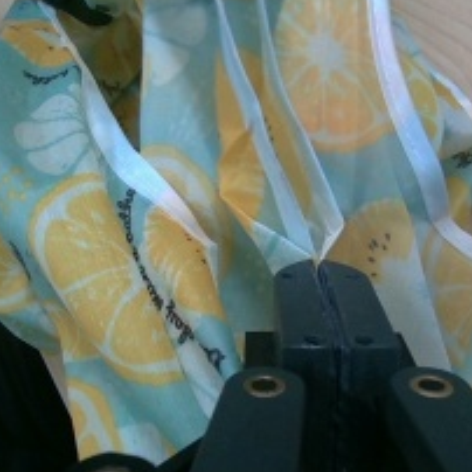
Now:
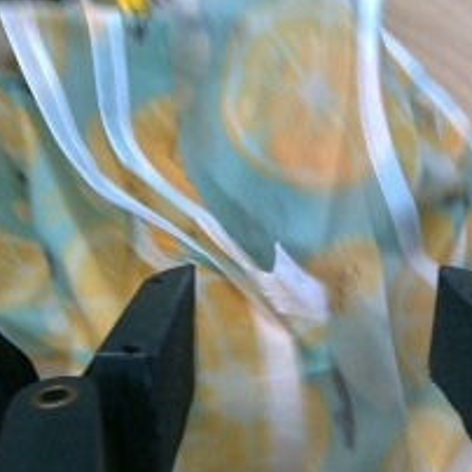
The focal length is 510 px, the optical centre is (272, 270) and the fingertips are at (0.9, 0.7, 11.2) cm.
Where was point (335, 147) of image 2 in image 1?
[354, 107]
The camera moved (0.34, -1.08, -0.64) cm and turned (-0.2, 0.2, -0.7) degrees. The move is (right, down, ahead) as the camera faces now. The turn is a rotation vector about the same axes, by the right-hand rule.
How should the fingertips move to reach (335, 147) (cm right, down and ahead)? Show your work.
In image 1: (354, 107)
Lens distortion: small
Without the rotation = (354, 107) rotated by (0.2, -0.2, 0.7) degrees = (354, 106)
Disparity in y = 106 - 147 = -41 px
Pixels from centre = 106 - 270 = -164 px
Depth = (focal length × move down - pixels from centre × move ahead) / disparity = (510 × (-1.08) - (-164) × (-0.64)) / (-41) = (-550.8 - 104.96) / (-41) = -655.76 / (-41) = 16.0 cm
Right of the camera = (x - centre x) × depth / focal length = (335 - 272) × 16.0 / 510 = 2.0 cm
Down from the camera = (y - centre y) × depth / focal length = (147 - 270) × 16.0 / 510 = -3.9 cm
Offset = (right, down, depth) - fingertips = (2.0, -3.9, 16.0) - (0.9, 0.7, 11.2) = (1.1, -4.6, 4.8) cm
If I closed now, would that point be between the fingertips? no
